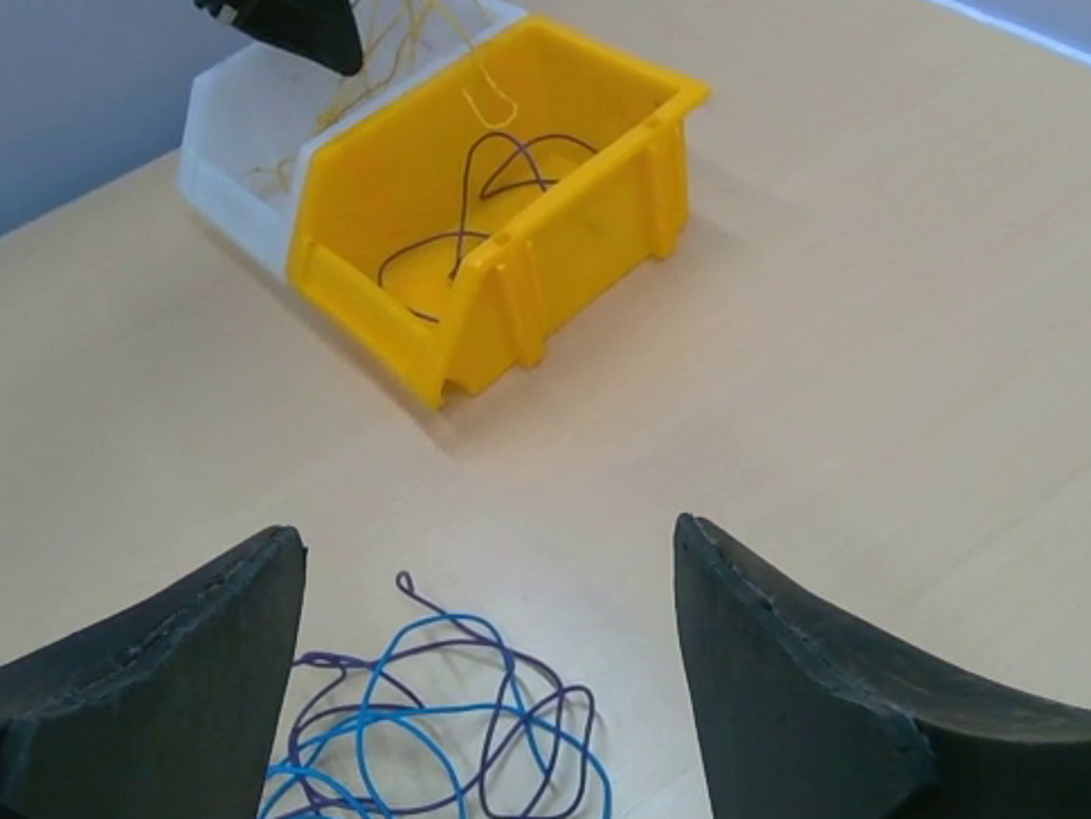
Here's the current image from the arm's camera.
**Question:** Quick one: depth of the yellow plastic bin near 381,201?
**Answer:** about 16.8 inches

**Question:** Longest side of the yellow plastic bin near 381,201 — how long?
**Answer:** about 7.2 inches

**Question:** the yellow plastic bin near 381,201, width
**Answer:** about 5.1 inches

